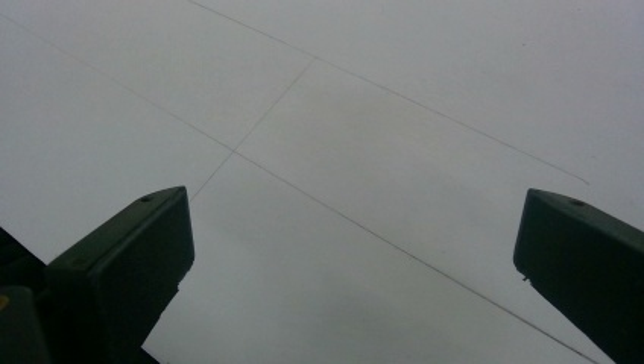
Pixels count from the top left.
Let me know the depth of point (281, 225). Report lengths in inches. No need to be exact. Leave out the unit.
7
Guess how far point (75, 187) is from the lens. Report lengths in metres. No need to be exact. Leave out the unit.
0.20
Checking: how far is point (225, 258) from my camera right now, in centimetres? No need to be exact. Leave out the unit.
18
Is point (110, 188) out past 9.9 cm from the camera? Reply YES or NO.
YES
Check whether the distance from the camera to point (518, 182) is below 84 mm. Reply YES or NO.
NO
